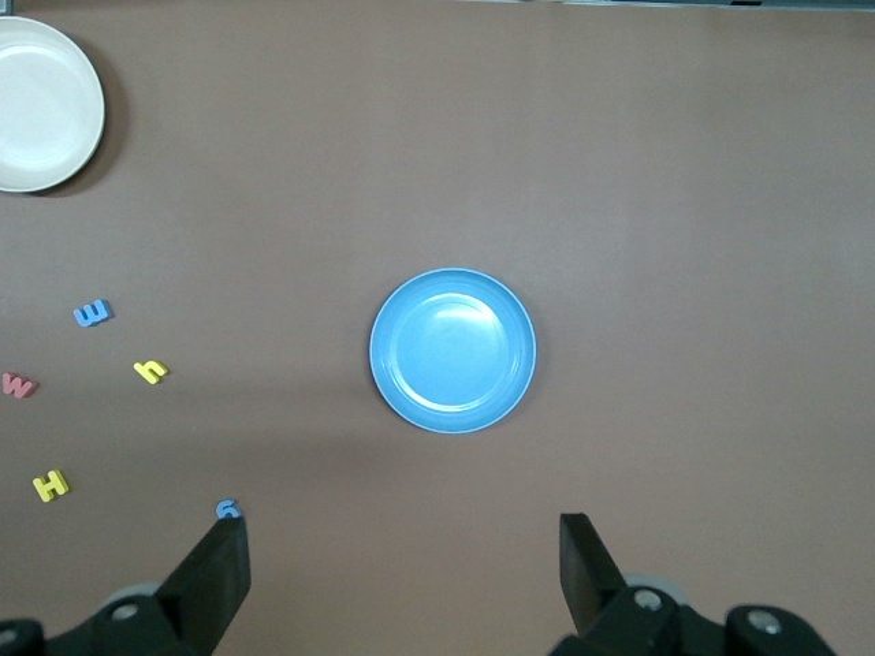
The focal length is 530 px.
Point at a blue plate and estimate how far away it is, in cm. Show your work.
Pixel: (454, 334)
Edges: (371, 351), (535, 351)
Apparent size = 535 - 371 = 164 px
True size ≈ 19.5 cm
Depth = focal length × true size / apparent size = 530 × 19.5 / 164 = 63.0 cm
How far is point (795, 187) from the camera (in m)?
0.65
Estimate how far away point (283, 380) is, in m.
0.65
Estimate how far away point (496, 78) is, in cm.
64.0
